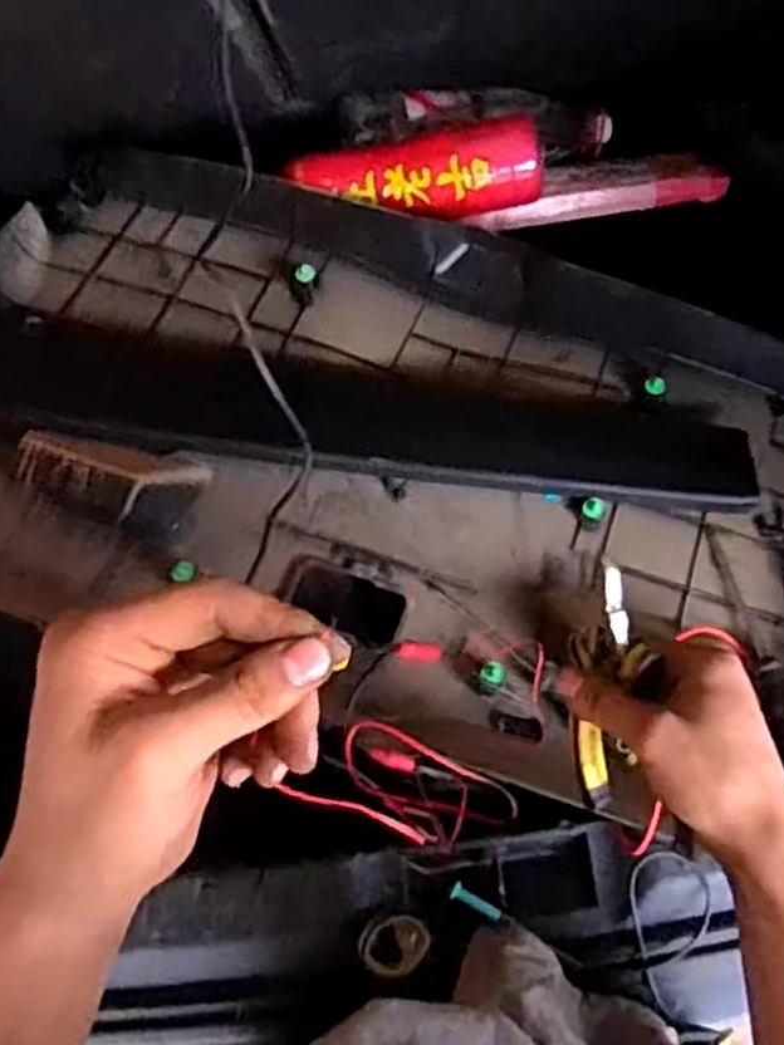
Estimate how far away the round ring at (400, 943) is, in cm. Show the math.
Edge pixels: (357, 945), (431, 945)
True size ≈ 5.6 cm
Size in the image = 431 − 357 = 74 px
Focal length ≈ 930 px
Depth = focal length × true size / size in the image = 930 × 5.6 / 74 = 70.4 cm
